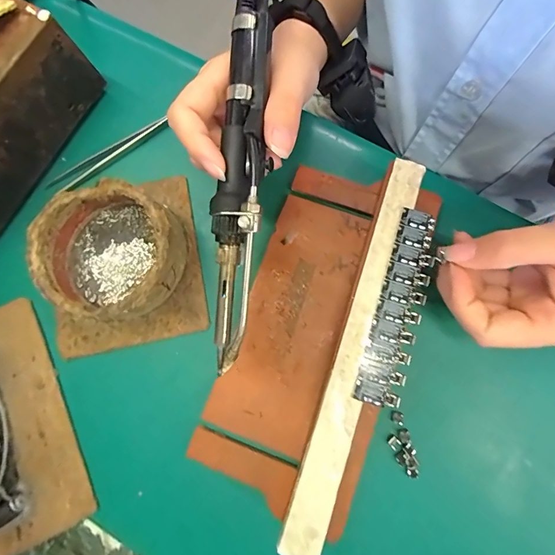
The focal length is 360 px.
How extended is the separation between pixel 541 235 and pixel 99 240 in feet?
0.88

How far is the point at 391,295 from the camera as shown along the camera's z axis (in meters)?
0.20

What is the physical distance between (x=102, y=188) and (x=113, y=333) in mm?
95

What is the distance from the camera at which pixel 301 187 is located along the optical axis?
0.25 m

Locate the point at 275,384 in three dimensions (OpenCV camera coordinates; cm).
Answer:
(-0.1, 6.6, 23.3)

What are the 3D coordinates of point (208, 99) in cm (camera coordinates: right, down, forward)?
(-3.6, -9.4, 18.5)

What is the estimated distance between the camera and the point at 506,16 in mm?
182

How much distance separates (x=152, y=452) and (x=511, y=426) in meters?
0.23

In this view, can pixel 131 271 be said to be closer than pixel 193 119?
No

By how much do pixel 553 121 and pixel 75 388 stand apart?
0.34 m

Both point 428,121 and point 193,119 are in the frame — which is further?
point 428,121

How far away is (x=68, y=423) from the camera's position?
9.59 inches

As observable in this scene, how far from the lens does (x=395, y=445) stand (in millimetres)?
226

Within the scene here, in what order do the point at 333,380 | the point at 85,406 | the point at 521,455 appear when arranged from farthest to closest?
1. the point at 85,406
2. the point at 521,455
3. the point at 333,380

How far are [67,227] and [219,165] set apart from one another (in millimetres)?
131

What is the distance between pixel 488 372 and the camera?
0.24 meters

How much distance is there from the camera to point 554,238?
0.552ft

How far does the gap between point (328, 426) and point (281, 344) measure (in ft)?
0.19

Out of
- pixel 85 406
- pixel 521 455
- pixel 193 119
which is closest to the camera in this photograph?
pixel 193 119

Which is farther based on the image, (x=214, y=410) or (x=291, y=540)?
(x=214, y=410)

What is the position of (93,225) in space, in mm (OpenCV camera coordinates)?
(-129, -38, 257)

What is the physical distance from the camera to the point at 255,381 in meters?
0.23

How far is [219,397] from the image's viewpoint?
0.772 ft
